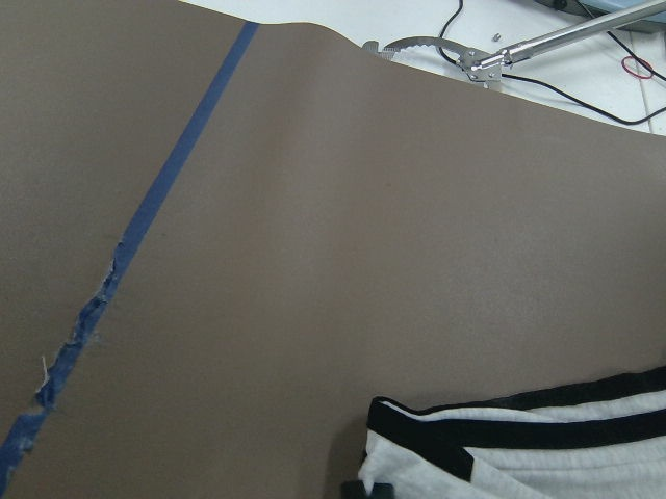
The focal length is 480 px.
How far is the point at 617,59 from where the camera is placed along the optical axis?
1.968 ft

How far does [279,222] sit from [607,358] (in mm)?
186

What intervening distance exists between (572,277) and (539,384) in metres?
0.072

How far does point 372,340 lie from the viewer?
0.774 feet

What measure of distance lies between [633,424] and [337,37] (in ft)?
0.999

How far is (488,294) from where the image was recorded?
0.260 m

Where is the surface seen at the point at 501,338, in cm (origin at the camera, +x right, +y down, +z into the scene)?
(8.6, 4.4, 24.8)

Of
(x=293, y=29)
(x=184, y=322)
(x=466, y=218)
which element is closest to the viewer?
(x=184, y=322)

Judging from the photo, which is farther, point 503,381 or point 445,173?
point 445,173

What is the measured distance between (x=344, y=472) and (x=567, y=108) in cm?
48.7

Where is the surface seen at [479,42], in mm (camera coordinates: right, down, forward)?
(172, -250, 573)

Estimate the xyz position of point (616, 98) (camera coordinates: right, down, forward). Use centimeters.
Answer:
(32.7, -17.8, 55.8)

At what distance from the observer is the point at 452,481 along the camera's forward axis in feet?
0.641

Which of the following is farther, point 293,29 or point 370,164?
point 293,29

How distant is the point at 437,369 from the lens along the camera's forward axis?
233 millimetres

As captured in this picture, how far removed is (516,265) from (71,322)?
0.229 m

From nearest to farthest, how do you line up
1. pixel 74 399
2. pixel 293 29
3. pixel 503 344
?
pixel 74 399, pixel 503 344, pixel 293 29

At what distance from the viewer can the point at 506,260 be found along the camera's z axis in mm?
274

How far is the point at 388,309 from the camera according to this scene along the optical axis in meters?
0.246

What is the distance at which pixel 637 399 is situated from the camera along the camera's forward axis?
0.788ft

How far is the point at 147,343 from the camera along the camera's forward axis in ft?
0.712

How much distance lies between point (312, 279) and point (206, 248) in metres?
0.056

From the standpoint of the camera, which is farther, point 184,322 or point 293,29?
point 293,29
